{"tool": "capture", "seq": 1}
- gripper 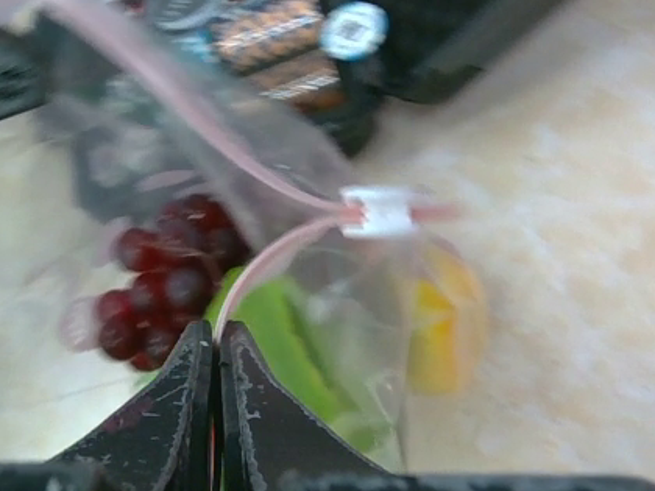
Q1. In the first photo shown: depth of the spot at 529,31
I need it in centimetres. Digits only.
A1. 38.3

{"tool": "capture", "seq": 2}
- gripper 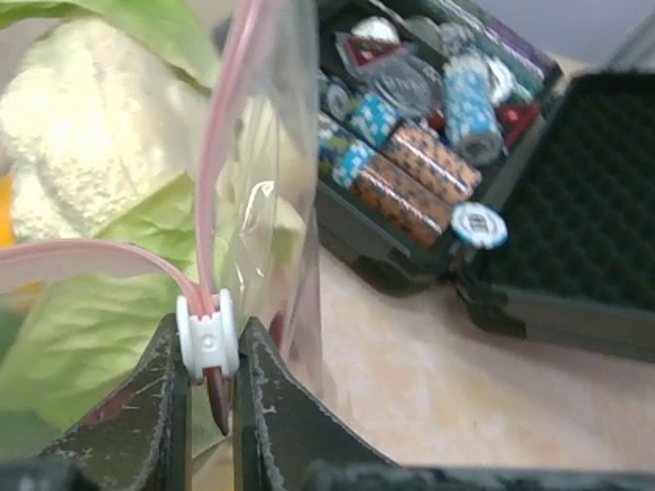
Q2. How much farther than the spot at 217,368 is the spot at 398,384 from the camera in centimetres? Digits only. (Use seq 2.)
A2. 34.3

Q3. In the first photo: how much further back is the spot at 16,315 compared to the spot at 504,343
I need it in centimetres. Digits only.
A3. 7.3

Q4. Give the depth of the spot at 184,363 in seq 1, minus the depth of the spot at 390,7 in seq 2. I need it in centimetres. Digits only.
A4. -52.9

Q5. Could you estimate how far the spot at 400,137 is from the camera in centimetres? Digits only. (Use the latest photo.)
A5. 49.9

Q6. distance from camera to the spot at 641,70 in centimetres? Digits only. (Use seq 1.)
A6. 44.9

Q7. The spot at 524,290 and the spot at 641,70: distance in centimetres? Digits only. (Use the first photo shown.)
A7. 16.2

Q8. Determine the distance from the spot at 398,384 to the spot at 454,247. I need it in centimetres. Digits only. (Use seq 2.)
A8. 10.1

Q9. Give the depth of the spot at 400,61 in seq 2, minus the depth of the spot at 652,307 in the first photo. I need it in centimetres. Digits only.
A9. 15.9

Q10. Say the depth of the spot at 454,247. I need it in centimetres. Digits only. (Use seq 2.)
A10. 47.7

